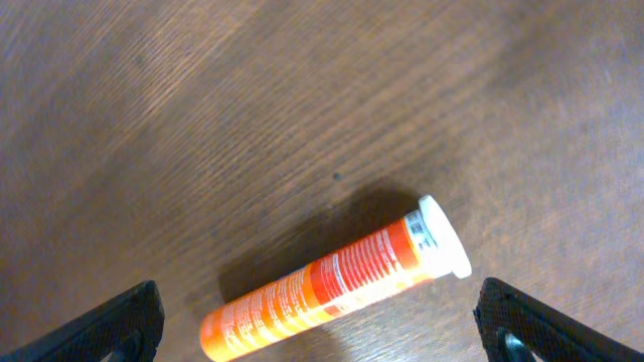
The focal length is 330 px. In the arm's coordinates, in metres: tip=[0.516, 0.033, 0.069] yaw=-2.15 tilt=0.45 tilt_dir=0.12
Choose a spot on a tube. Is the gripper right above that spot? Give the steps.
Tube: pixel (413, 251)
Where the gripper would land: (354, 248)
Gap right in the image ≈ 0.024 m
Gap up in the image ≈ 0.003 m
Image right, in the arm's axes = (cos(yaw), sin(yaw)) = (cos(-2.15), sin(-2.15)) = (-0.547, -0.837)
Image up, in the arm's axes = (-sin(yaw), cos(yaw)) = (0.837, -0.547)
Move = gap right * image right + gap up * image up = 0.024 * (-0.547, -0.837) + 0.003 * (0.837, -0.547) = (-0.011, -0.022) m
New position = tip + move = (0.516, 0.033) + (-0.011, -0.022) = (0.505, 0.011) m
Distance to move = sqrt((-0.011)^2 + (-0.022)^2) = 0.025 m
Lined up (within 0.02 m)? 0.025 >= 0.02, so no
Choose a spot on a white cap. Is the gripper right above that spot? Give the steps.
White cap: pixel (435, 217)
Where the gripper would land: (354, 248)
Gap right in the image ≈ 0.032 m
Gap up in the image ≈ 0.016 m
Image right, in the arm's axes = (cos(yaw), sin(yaw)) = (cos(-2.15), sin(-2.15)) = (-0.547, -0.837)
Image up, in the arm's axes = (-sin(yaw), cos(yaw)) = (0.837, -0.547)
Move = gap right * image right + gap up * image up = 0.032 * (-0.547, -0.837) + 0.016 * (0.837, -0.547) = (-0.004, -0.036) m
New position = tip + move = (0.516, 0.033) + (-0.004, -0.036) = (0.512, -0.003) m
Distance to move = sqrt((-0.004)^2 + (-0.036)^2) = 0.036 m
Lined up (within 0.02 m)? 0.036 >= 0.02, so no
